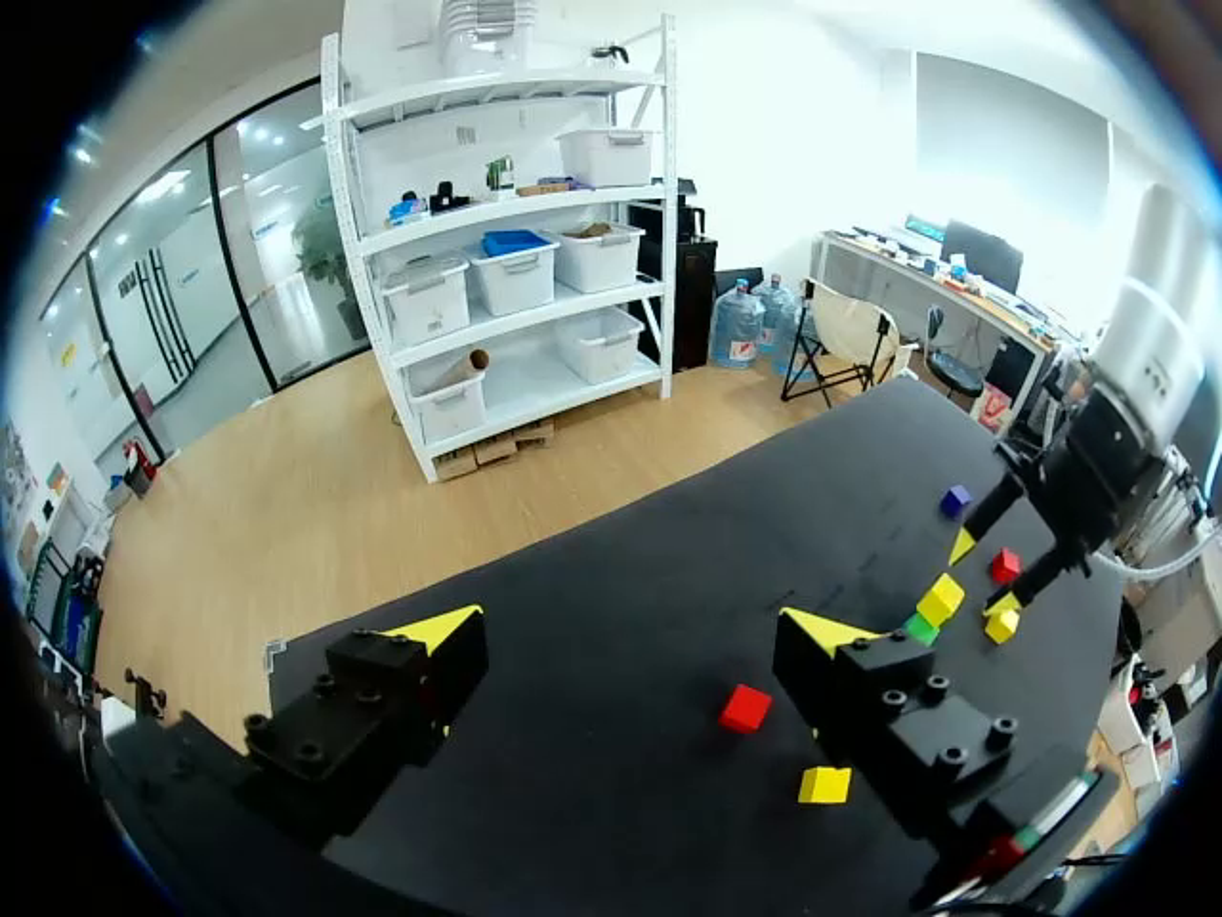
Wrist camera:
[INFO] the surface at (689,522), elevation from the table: 0.0 centimetres.
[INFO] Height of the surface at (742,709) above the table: 3.0 centimetres.
